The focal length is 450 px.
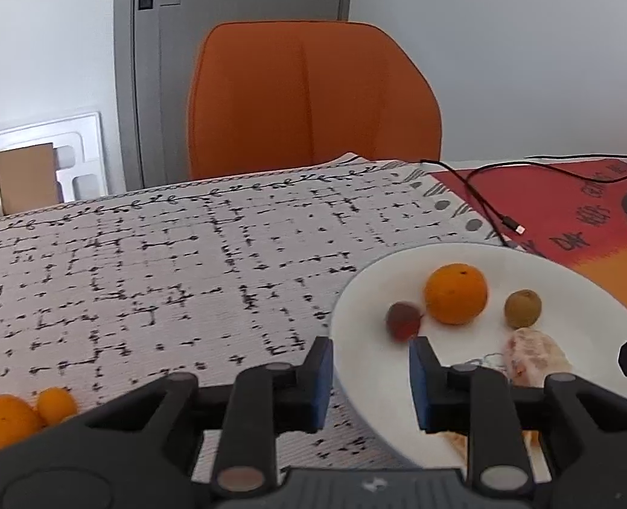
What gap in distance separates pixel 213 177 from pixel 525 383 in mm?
516

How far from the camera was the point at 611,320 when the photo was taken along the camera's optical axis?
25.2 centimetres

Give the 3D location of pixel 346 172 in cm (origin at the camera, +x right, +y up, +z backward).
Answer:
(3.6, 9.3, -50.6)

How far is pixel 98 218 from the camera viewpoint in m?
0.402

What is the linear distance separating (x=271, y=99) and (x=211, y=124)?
0.130m

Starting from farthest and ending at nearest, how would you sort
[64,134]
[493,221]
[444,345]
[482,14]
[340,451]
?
[64,134]
[482,14]
[493,221]
[444,345]
[340,451]

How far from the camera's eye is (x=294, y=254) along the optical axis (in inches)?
14.25

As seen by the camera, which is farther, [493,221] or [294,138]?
[294,138]

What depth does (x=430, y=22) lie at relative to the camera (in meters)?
1.154

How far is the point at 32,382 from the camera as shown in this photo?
229 mm

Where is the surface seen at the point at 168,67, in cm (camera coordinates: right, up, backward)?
(-53.2, 65.2, -144.4)

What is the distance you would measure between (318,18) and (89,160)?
1.005 metres

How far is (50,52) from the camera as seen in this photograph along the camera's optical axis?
4.088 ft

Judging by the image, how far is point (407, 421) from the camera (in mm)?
218

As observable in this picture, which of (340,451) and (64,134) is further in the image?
(64,134)

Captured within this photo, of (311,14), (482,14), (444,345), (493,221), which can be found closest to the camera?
(444,345)

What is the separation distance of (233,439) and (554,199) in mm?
537

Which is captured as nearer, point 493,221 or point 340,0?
point 493,221

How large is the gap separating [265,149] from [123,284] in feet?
1.425

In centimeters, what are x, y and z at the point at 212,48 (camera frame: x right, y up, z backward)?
(-16.5, 31.5, -63.3)

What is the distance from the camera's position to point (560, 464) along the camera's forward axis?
0.225ft

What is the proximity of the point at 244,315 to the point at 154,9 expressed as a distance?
56.55 inches

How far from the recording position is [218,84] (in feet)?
2.062
